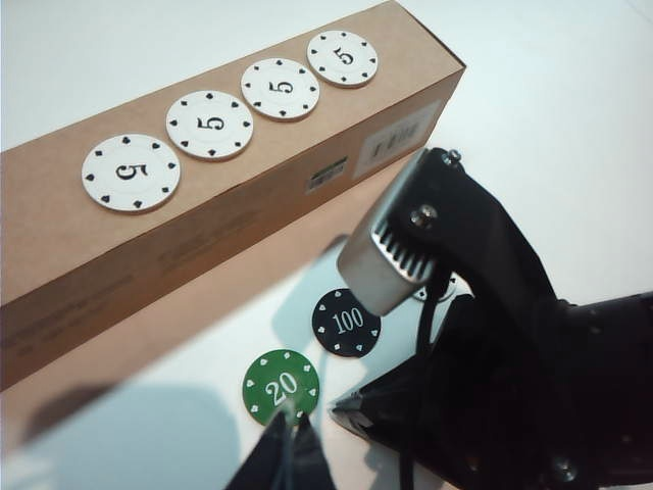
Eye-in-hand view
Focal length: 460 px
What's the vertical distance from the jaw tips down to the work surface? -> 14.2 cm
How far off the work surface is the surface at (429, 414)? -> 8.2 cm
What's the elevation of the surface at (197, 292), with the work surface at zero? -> 0.0 cm
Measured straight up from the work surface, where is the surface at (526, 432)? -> 9.8 cm
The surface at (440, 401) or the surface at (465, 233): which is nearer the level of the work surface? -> The surface at (440, 401)
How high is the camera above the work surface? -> 24.4 cm
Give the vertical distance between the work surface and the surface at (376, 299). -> 11.9 cm
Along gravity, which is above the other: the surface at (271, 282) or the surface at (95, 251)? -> The surface at (95, 251)
